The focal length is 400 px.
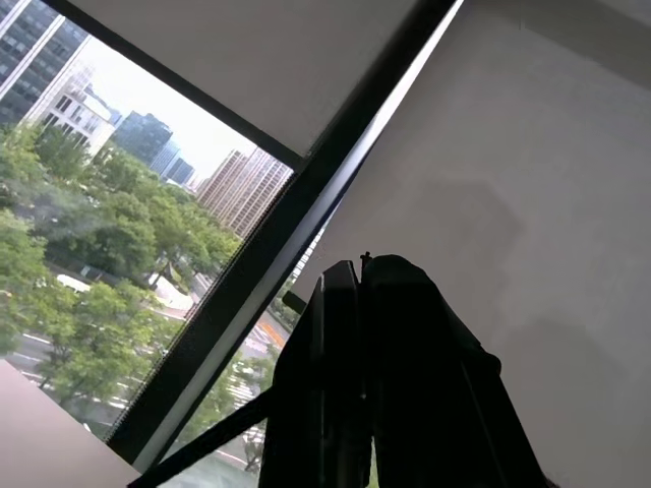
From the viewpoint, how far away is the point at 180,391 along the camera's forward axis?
2.194ft

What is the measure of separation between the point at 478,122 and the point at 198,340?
0.588 metres

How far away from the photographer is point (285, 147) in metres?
0.663

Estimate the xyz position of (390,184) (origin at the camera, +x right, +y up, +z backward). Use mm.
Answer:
(115, 98, -652)

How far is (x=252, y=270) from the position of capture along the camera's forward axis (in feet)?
2.166

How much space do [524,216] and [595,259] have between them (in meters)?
0.126

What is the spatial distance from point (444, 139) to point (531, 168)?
0.481ft

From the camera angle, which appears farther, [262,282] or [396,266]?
[262,282]

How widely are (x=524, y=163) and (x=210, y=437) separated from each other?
0.685 m

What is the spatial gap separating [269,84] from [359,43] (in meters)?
0.169

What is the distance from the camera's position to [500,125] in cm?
65.5

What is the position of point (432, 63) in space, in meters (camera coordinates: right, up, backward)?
(0.190, 0.303, -0.668)

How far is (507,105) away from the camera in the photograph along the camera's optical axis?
65.8 centimetres

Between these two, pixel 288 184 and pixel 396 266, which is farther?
pixel 288 184

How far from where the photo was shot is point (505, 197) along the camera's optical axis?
640 millimetres

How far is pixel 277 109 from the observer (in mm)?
662

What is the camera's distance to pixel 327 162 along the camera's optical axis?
644mm

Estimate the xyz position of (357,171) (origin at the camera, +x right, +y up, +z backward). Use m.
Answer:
(0.063, 0.120, -0.657)

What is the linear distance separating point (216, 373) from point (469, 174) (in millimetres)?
556

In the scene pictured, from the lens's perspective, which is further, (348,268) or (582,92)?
(582,92)

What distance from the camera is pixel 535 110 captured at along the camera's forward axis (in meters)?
0.655
